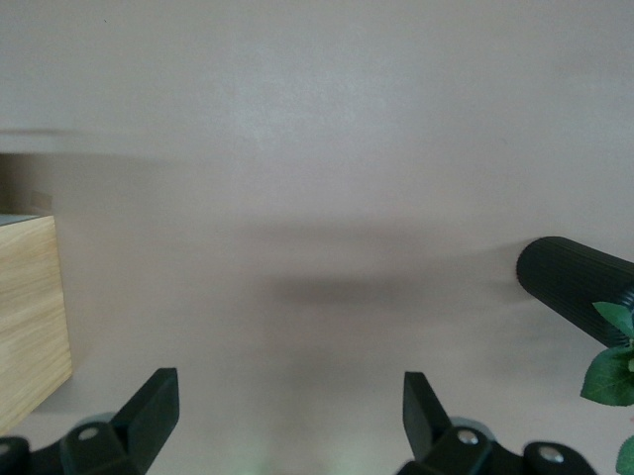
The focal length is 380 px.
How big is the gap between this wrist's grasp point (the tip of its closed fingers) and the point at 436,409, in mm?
65

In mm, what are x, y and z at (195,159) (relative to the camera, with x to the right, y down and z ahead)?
(-172, -110, 532)

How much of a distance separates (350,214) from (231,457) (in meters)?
0.453

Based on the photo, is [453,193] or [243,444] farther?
[243,444]

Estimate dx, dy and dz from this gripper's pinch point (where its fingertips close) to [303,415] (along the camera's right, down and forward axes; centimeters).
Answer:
(-1.5, 22.6, 45.5)

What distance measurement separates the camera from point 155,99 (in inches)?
20.25

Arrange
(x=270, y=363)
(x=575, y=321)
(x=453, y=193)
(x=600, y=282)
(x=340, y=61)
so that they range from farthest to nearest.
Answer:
(x=270, y=363) > (x=453, y=193) > (x=340, y=61) > (x=575, y=321) > (x=600, y=282)

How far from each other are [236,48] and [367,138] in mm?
209

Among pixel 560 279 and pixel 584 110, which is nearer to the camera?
pixel 560 279

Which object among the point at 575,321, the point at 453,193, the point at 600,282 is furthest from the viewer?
the point at 453,193

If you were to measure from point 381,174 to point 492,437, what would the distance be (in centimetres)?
47.2

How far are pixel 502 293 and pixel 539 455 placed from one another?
52.8cm

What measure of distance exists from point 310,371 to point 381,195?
0.295m

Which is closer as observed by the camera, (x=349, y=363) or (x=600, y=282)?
(x=600, y=282)

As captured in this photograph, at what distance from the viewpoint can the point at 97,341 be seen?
591 mm

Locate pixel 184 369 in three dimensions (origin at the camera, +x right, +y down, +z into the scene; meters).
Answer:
(-0.212, 0.206, 0.601)

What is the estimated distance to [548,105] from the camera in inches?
20.32

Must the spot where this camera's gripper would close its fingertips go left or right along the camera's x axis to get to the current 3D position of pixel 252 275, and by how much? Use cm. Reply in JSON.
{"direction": "left", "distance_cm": 8.9}

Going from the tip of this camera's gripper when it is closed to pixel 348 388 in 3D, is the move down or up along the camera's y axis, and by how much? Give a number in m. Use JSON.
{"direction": "down", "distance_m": 0.178}

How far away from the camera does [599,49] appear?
1.645 ft

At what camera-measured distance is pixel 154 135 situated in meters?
0.524

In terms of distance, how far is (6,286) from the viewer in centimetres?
47.4

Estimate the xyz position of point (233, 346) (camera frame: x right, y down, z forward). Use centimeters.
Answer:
(-13.3, 16.7, 59.2)

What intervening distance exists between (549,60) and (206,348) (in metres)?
0.636

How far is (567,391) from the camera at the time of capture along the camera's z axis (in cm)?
61.0

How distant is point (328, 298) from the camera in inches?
22.65

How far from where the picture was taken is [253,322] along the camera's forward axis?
58.4 centimetres
